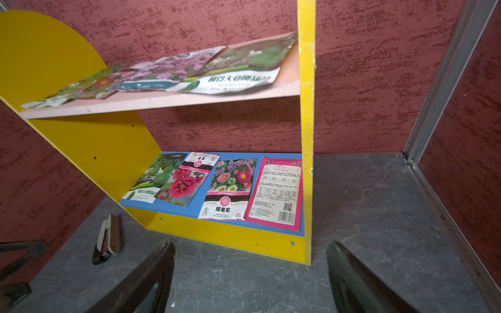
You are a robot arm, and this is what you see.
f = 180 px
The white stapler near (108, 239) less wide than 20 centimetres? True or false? True
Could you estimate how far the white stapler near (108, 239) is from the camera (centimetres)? 53.5 centimetres
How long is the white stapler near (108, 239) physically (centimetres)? 14.3 centimetres
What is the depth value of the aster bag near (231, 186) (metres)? 0.428 metres
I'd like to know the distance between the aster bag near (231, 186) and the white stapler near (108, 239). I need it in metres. 0.434 metres
